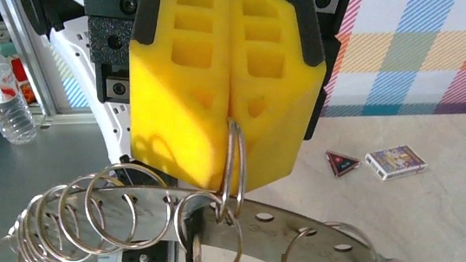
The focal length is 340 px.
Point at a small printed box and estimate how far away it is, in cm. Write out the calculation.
Position in the image: (394, 162)
Opposite edges: (372, 168), (419, 157)
Size in the image = sqrt((419 - 372)**2 + (168 - 157)**2) = 48 px
Physical size ~ 9.3 cm
Depth = focal length * physical size / size in the image = 340 * 9.3 / 48 = 65.9 cm
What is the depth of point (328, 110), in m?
0.808
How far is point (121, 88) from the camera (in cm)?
15.7
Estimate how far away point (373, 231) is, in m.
0.550
